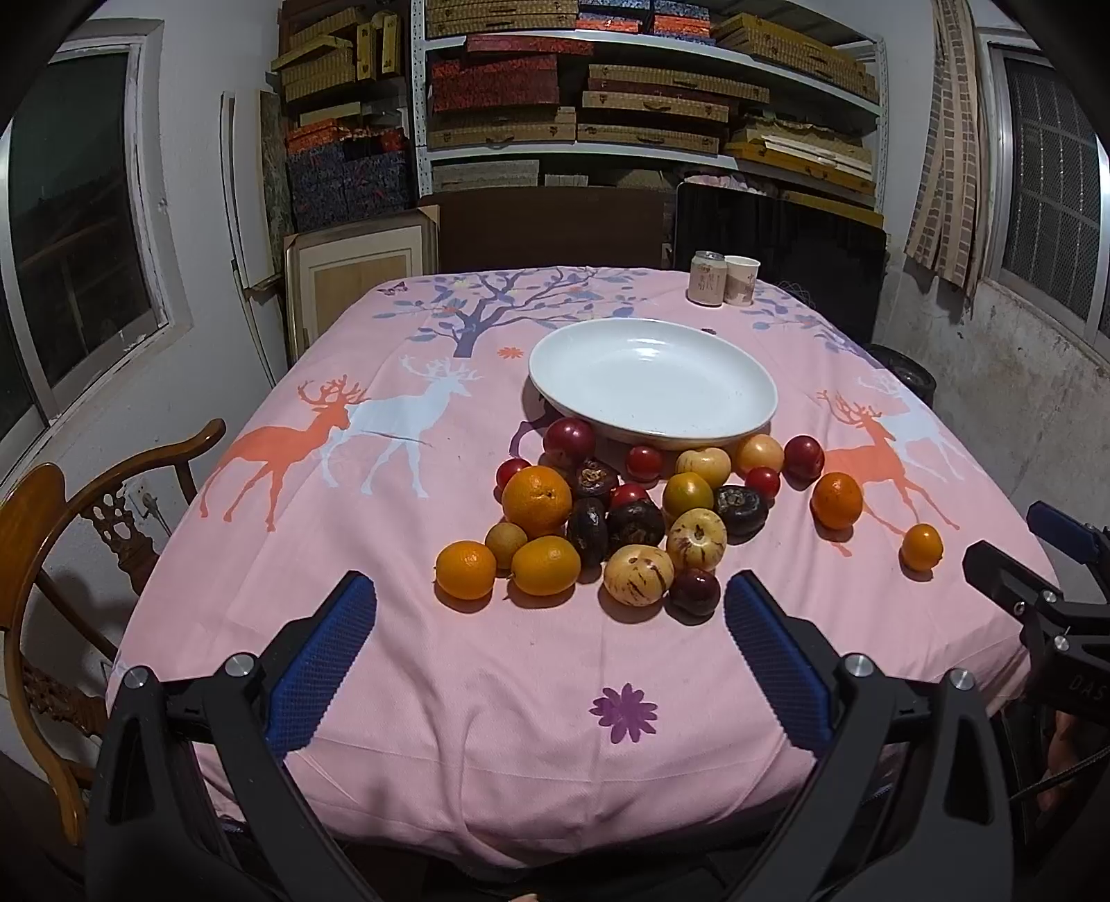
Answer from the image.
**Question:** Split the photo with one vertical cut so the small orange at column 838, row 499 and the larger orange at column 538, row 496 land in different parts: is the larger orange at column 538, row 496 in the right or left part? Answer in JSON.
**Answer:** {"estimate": "left"}

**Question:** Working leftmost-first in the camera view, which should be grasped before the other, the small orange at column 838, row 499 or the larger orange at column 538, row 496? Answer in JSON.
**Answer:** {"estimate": "the larger orange"}

